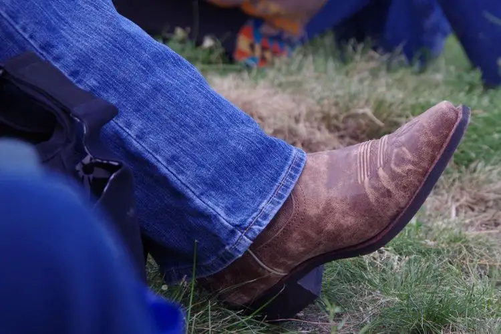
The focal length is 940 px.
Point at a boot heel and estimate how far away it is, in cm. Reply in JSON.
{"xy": [289, 297], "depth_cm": 86.6}
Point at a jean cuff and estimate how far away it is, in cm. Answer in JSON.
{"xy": [255, 220], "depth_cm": 80.3}
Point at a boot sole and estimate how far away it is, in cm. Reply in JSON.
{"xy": [368, 246], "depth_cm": 83.4}
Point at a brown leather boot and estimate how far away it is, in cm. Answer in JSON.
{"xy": [345, 206], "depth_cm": 82.9}
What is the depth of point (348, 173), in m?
0.84
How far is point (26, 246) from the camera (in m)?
0.51
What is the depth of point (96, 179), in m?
0.66
